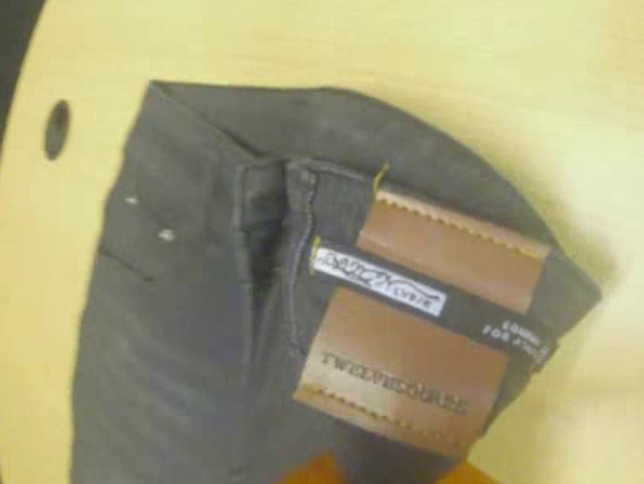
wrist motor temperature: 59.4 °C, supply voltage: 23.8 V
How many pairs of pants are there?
One pair
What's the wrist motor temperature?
59.4 °C
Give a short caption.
A pair of dark grey jeans with brown patches lies on a pale wooden table.
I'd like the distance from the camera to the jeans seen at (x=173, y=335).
around 25.0 centimeters
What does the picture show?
Dark grey pants with brown leather-like patches and a white label lie on a light wooden surface, with orange gripper tips at the bottom edge.
